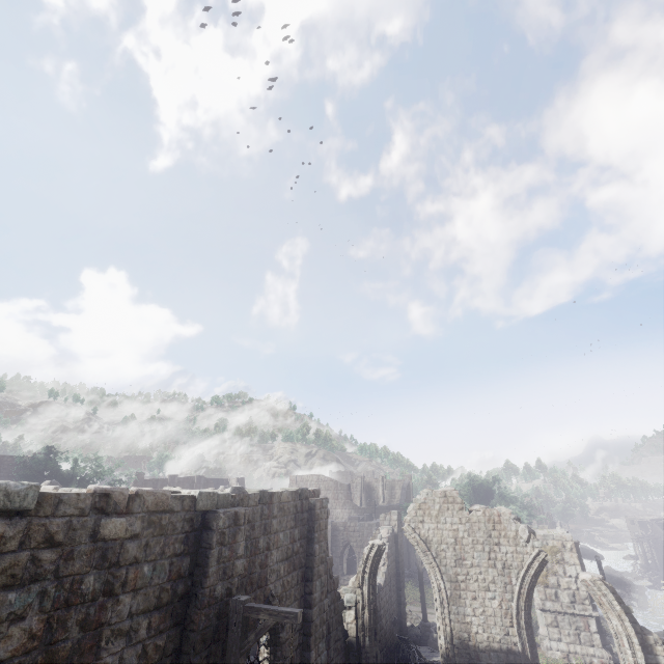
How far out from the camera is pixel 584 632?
18.5 metres

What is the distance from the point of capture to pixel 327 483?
5816cm

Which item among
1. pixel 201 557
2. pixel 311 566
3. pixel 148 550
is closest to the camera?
pixel 148 550

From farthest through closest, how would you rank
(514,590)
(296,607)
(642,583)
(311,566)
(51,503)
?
(642,583), (514,590), (311,566), (296,607), (51,503)

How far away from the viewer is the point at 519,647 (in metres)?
11.8

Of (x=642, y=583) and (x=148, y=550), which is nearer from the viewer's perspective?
(x=148, y=550)

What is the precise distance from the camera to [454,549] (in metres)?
13.9

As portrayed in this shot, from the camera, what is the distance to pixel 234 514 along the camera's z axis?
8.30m

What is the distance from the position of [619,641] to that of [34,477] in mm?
43228

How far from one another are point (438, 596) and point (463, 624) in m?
1.15

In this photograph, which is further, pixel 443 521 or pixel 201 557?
pixel 443 521

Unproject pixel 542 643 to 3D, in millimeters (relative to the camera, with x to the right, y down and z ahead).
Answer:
(12320, 18282, 19469)

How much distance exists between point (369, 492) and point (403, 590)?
43899 millimetres

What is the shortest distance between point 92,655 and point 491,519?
13.7 metres

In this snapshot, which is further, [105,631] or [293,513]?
[293,513]

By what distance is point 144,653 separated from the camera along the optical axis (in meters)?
6.06

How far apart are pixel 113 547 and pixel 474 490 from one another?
2114 inches

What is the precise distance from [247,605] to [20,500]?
15.6 ft

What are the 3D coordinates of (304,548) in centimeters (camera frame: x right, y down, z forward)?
(-97, 765, 1174)

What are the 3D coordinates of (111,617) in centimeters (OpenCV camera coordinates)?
(-376, 487, 566)

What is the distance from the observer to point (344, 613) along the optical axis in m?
14.3

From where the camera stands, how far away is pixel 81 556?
17.6ft

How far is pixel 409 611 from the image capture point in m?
23.8
